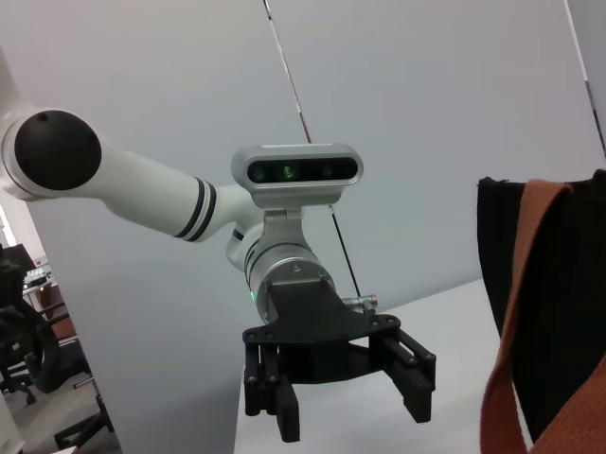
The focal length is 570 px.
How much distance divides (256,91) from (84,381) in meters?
2.795

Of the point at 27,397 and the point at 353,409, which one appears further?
the point at 27,397

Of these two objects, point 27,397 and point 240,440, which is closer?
point 240,440

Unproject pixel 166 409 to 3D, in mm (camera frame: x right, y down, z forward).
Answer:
(-209, 263, 840)

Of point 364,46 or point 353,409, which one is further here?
point 364,46

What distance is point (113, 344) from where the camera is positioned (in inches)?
32.41

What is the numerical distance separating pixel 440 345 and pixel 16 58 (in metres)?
0.654

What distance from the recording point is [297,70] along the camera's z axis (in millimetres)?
813

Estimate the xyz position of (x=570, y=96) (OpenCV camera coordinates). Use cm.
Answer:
(38.8, -19.6, 86.1)

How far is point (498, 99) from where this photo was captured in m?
0.848

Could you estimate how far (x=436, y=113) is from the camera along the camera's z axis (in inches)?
33.07

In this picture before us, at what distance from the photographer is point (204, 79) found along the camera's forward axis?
80.0cm

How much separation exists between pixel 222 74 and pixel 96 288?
34.9 cm

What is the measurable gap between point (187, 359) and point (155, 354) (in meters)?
0.046

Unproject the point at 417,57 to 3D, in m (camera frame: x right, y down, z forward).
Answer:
(0.154, -0.247, 0.829)

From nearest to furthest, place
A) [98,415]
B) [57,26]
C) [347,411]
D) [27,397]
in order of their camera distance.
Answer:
[347,411] → [57,26] → [98,415] → [27,397]

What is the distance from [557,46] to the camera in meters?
0.853

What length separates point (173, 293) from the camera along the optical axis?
2.708 feet

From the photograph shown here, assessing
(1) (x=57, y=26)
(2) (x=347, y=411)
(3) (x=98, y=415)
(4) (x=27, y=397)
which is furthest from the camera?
(4) (x=27, y=397)

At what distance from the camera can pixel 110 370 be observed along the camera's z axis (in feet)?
2.711

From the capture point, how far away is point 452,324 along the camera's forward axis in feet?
2.300

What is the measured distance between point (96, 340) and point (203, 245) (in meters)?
0.202

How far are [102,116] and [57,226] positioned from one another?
16.4 cm
